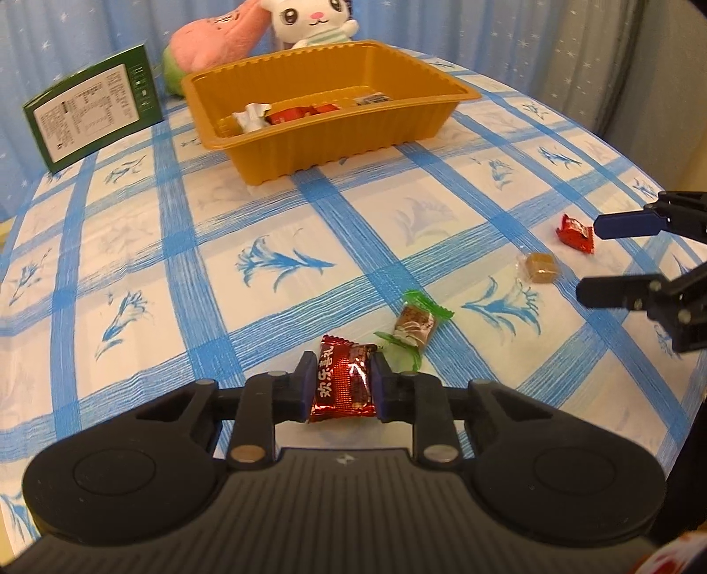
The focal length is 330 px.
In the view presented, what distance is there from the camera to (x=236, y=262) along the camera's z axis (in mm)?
222

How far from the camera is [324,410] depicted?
0.471ft

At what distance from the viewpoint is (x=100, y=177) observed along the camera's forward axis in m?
0.305

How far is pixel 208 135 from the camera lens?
215 mm

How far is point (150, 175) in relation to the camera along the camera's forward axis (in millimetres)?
297

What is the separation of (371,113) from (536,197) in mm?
174

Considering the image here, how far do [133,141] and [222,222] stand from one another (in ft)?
0.879

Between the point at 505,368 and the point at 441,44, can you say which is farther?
the point at 441,44

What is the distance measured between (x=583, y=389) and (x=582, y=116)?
52.19 inches

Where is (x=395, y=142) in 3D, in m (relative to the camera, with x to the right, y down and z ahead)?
(0.052, -0.140, 0.315)

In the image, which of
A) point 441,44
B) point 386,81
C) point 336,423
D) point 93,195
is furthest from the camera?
point 441,44

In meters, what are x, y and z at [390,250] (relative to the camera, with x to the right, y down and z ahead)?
(0.032, -0.021, 0.229)

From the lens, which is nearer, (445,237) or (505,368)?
(505,368)

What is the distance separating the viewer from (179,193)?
275 millimetres

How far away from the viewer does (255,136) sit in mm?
213

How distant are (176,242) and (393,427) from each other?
20.4 cm

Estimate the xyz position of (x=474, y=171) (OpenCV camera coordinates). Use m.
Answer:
(0.128, -0.106, 0.294)

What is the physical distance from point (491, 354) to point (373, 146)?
8.82 inches

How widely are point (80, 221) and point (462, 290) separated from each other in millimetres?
359

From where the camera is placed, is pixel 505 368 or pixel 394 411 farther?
pixel 505 368

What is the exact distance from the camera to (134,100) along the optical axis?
1.134 feet

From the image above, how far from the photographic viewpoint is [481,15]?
2.052 ft

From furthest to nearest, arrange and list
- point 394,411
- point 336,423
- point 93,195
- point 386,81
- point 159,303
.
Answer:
1. point 386,81
2. point 93,195
3. point 159,303
4. point 336,423
5. point 394,411
